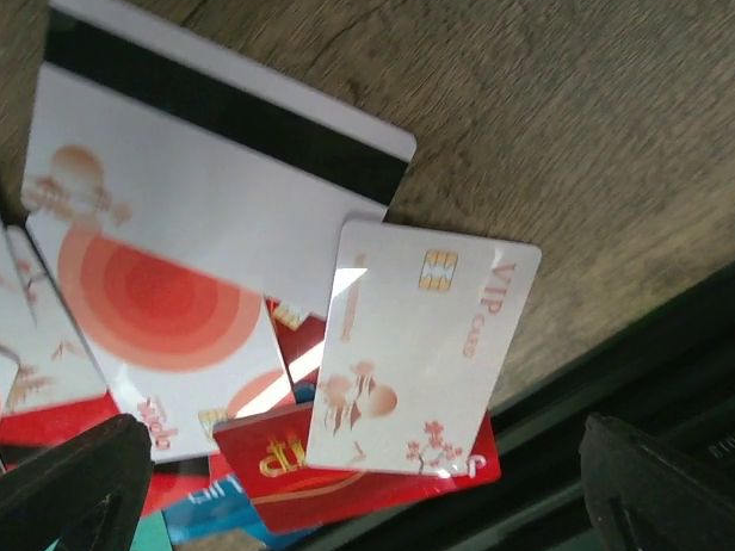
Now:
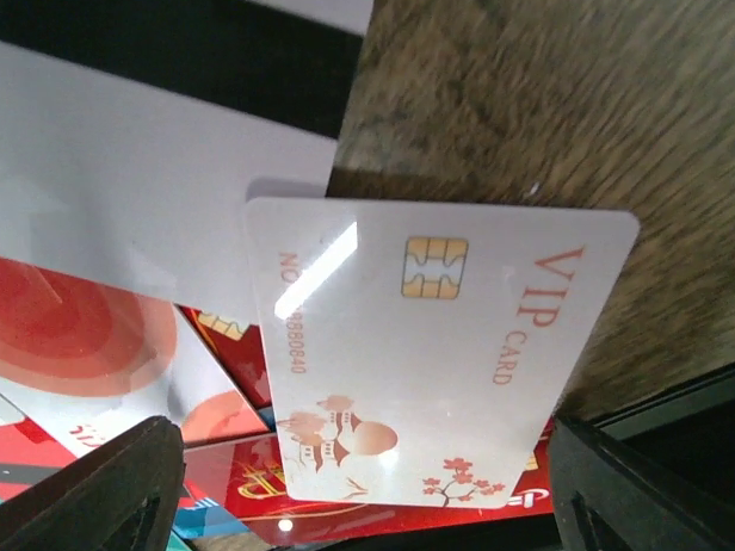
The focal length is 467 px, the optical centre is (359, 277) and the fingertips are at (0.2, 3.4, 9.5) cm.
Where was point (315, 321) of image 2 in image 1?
[365, 302]
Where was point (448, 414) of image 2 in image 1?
[433, 380]
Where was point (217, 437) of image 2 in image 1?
[254, 412]
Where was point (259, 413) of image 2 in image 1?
[292, 390]
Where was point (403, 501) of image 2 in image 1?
[391, 467]
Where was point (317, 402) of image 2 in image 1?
[350, 367]
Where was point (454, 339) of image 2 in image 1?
[444, 319]
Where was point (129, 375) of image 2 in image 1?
[207, 354]
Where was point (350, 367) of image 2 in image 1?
[376, 340]
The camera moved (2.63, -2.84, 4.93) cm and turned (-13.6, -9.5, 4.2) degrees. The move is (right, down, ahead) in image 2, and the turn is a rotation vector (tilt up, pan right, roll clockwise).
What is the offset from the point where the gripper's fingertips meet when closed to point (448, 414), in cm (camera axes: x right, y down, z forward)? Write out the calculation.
In image 1: (433, 380)
Lens distortion: small
Without the rotation = (433, 380) rotated by (13.6, 9.5, -4.2) degrees = (516, 261)
Parallax in y = 261 - 414 = -153 px
Pixels from centre = 261 - 277 = -16 px
Depth = (focal length * move down - pixels from centre * move ahead) / parallax = (467 * (-2.84) - (-16) * 4.93) / (-153) = (-1326.28 - (-78.88)) / (-153) = -1247.4 / (-153) = 8.2 cm
Right of the camera = (x - centre x) * depth / focal length = (448 - 359) * 8.2 / 467 = 1.6 cm
Down from the camera = (y - centre y) * depth / focal length = (414 - 277) * 8.2 / 467 = 2.4 cm
Offset = (right, down, depth) - fingertips = (1.6, 2.4, 8.2) - (0.2, 3.4, 9.5) = (1.4, -1.0, -1.3) cm
Between the fingers? maybe
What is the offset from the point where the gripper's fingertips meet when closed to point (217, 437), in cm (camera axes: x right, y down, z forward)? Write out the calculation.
In image 1: (254, 412)
Lens distortion: small
Without the rotation = (254, 412) rotated by (13.6, 9.5, -4.2) degrees = (341, 300)
Parallax in y = 300 - 437 = -137 px
Pixels from centre = 300 - 277 = 23 px
Depth = (focal length * move down - pixels from centre * move ahead) / parallax = (467 * (-2.84) - 23 * 4.93) / (-137) = (-1326.28 - 113.39) / (-137) = -1439.67 / (-137) = 10.5 cm
Right of the camera = (x - centre x) * depth / focal length = (217 - 359) * 10.5 / 467 = -3.2 cm
Down from the camera = (y - centre y) * depth / focal length = (437 - 277) * 10.5 / 467 = 3.6 cm
Offset = (right, down, depth) - fingertips = (-3.2, 3.6, 10.5) - (0.2, 3.4, 9.5) = (-3.4, 0.2, 1.0) cm
Between the fingers? maybe
